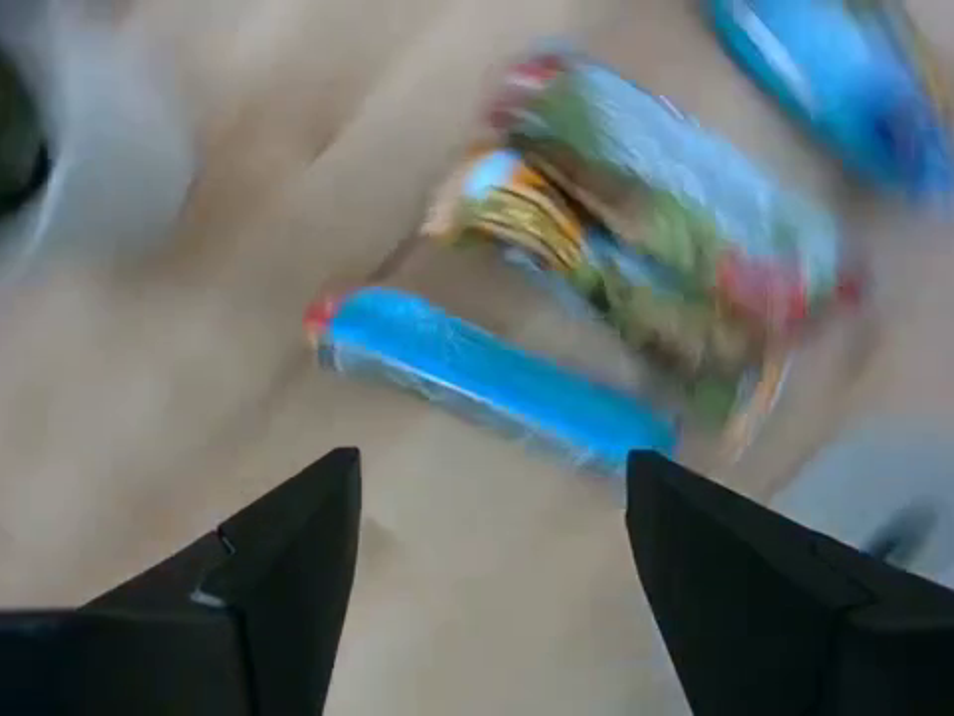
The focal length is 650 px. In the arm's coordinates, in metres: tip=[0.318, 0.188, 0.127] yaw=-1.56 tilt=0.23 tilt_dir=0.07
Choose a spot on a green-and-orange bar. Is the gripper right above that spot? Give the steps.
Green-and-orange bar: at (662, 253)
Spot straight below the gripper: (473, 392)
Offset right in the image ≈ 0.058 m
Offset up in the image ≈ 0.042 m
Image right, in the arm's axes = (cos(yaw), sin(yaw)) = (cos(-1.56), sin(-1.56)) = (0.011, -1.000)
Image up, in the arm's axes = (-sin(yaw), cos(yaw)) = (1.000, 0.011)
Move = offset right × image right + offset up × image up = 0.058 × (0.011, -1.000) + 0.042 × (1.000, 0.011) = (0.043, -0.058) m
Goal = tip + move = (0.318, 0.188) + (0.043, -0.058) = (0.361, 0.130) m
Distance to move = √(0.043² + (-0.058)²) = 0.072 m
Lined up (within 0.02 m)? 0.072 ≥ 0.02, so no
